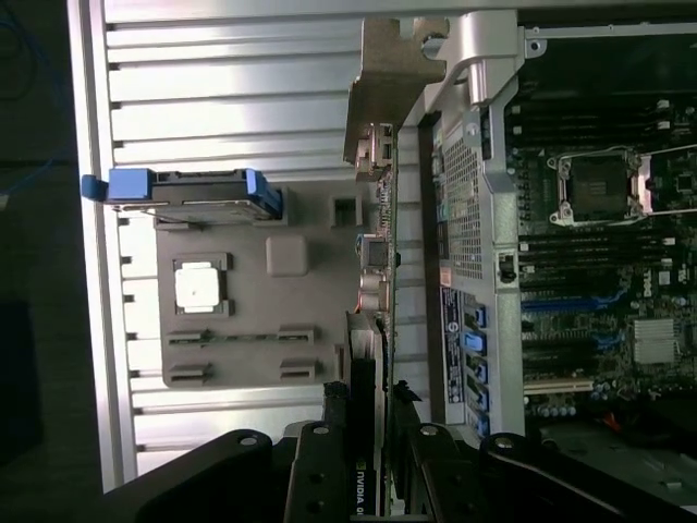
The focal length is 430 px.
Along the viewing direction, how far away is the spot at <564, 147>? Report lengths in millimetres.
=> Its depth is about 429 millimetres.
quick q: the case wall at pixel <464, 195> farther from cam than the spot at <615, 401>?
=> No.
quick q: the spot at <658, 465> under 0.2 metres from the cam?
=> No.
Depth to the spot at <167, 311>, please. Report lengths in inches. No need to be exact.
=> Somewhere near 17 inches.
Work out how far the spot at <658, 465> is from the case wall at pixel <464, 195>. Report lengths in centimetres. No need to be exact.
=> Around 27 centimetres.
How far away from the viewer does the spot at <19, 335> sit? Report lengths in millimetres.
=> 1303 millimetres.
